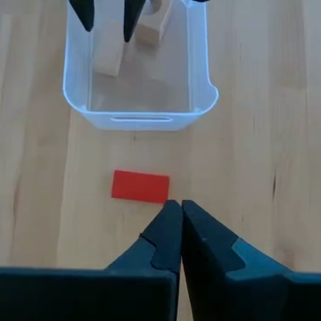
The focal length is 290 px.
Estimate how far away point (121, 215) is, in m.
0.316
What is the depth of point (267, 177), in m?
0.334
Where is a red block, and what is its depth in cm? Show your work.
Position in the image: (140, 186)
Opposite edges: (113, 183), (168, 190)
Apparent size = √((168 - 113)² + (190 - 183)²) = 55 px
Real size ≈ 6.0 cm
Distance from the camera = focal length × real size / apparent size = 290 × 6.0 / 55 = 31.6 cm
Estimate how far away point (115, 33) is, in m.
0.335
